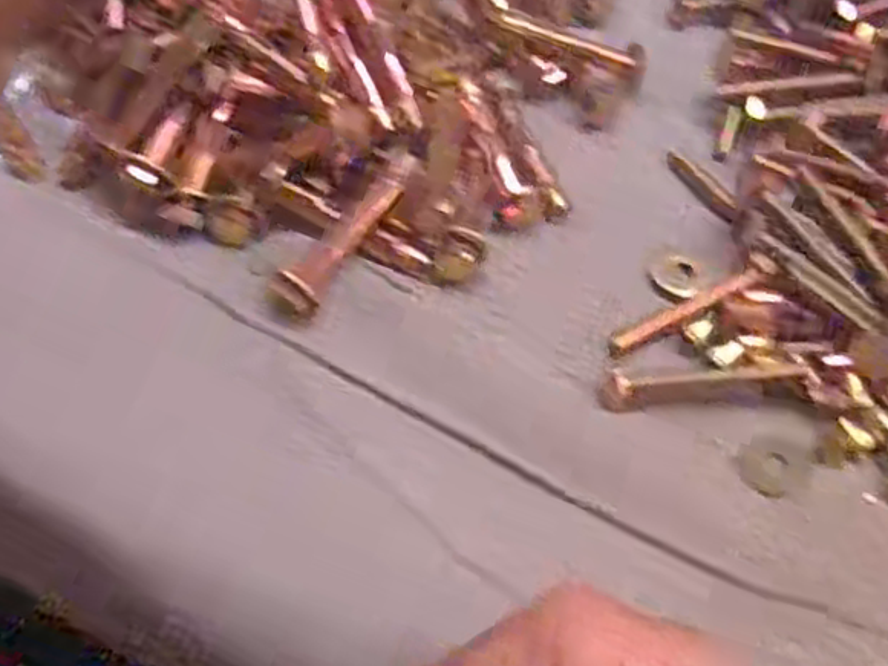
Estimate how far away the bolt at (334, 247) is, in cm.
32.8
